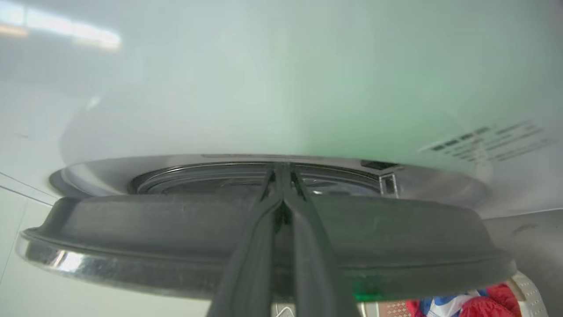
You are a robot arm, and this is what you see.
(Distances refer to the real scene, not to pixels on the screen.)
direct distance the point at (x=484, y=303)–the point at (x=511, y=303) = 3.8 cm
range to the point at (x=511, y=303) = 33.6 cm
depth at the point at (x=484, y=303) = 36.2 cm
